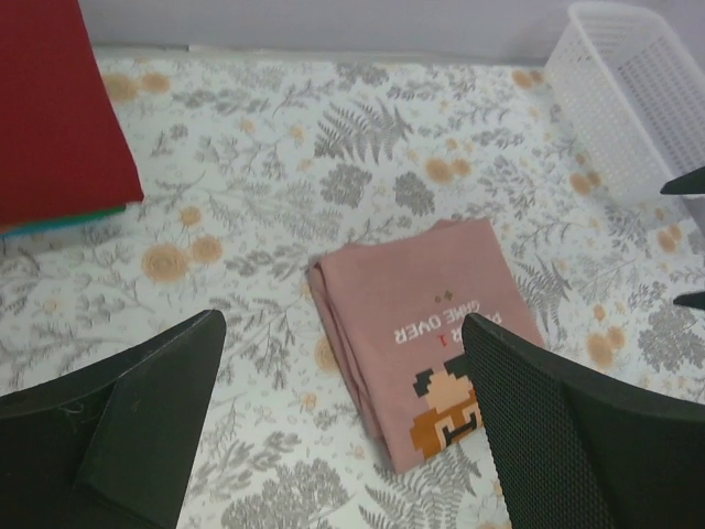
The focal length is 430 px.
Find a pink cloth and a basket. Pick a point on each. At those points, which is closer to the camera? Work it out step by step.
Pink cloth: pixel (394, 300), depth ≈ 44.5 cm
Basket: pixel (650, 104), depth ≈ 77.9 cm
Depths: 44.5 < 77.9
Answer: pink cloth
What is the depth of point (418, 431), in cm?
39.9
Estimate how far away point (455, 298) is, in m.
0.47
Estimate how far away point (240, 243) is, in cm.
43.5
